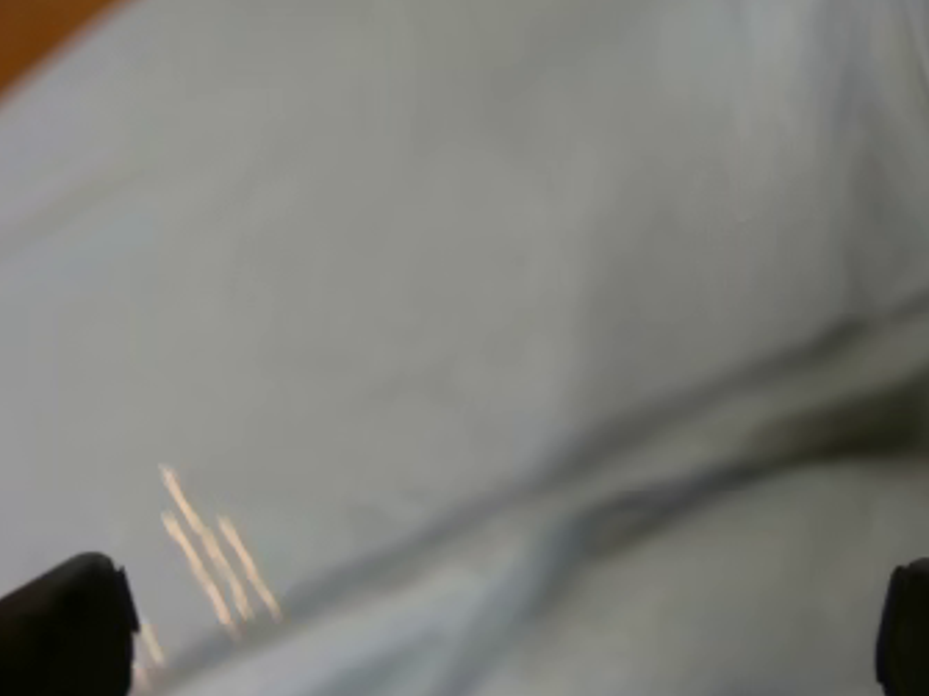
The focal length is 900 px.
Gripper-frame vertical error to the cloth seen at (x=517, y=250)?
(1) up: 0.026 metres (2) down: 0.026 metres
2
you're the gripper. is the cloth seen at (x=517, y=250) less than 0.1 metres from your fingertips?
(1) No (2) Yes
1
